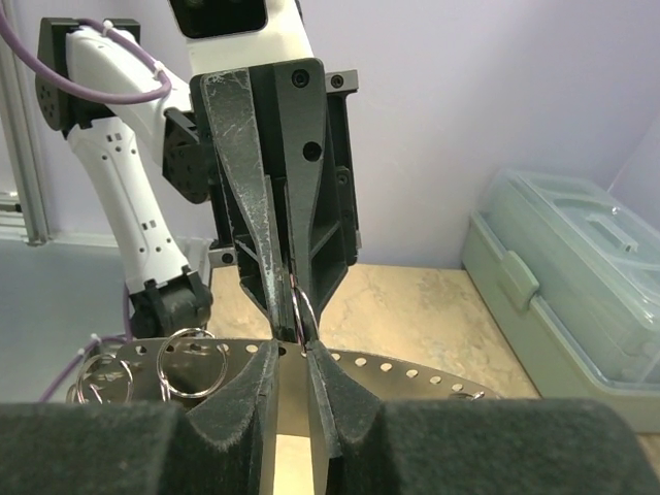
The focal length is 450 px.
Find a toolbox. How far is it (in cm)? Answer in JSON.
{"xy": [607, 306], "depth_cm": 54.5}
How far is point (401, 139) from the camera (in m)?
0.767
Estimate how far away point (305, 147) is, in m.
0.191
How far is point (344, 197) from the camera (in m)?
0.219
